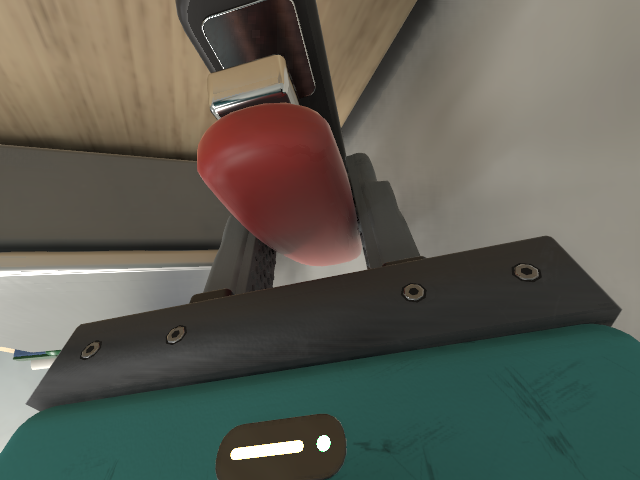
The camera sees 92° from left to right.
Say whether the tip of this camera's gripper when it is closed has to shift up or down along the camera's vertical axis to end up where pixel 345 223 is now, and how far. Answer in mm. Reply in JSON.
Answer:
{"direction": "down", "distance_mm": 22}

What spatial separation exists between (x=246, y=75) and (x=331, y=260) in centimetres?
9.6

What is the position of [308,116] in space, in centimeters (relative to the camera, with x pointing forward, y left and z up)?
(6.5, 0.2, 2.6)

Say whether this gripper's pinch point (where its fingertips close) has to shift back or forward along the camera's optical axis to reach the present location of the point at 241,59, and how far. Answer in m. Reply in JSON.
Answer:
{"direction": "back", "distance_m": 0.056}

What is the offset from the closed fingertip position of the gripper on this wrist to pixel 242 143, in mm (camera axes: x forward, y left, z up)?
(-88, 11, -8)

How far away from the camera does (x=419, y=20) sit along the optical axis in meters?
0.184

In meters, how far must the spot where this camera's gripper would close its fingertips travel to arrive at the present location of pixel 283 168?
0.085

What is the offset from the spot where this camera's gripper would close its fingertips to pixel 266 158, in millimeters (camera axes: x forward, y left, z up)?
(-86, 7, -11)

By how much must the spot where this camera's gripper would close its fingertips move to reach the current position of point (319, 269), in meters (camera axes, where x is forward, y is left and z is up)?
(0.170, -0.004, -0.058)

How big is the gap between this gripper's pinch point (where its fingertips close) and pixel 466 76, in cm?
9.3

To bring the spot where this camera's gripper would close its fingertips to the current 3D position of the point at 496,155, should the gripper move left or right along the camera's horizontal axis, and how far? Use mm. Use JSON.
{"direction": "right", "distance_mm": 82}

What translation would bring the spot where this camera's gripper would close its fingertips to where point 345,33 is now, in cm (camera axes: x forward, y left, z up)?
(2.7, -1.9, 9.1)

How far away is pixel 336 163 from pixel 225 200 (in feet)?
0.095

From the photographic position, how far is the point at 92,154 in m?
0.213

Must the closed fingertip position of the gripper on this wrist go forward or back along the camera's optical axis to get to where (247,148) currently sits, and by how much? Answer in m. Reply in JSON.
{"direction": "back", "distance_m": 0.088}

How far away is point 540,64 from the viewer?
120 mm

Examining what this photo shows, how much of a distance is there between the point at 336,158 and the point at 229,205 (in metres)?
0.030

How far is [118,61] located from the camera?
0.173m

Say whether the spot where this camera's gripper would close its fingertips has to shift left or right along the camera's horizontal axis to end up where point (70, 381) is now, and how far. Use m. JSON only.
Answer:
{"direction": "left", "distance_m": 0.047}

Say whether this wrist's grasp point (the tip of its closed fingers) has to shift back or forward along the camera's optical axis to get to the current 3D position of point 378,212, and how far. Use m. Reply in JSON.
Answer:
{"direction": "back", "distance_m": 0.048}
